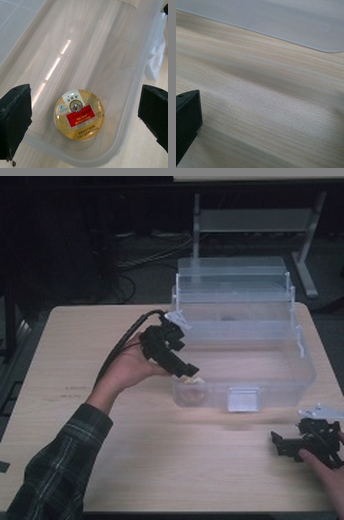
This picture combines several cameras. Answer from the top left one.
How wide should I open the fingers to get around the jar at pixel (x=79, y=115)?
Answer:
approx. 2.6 inches
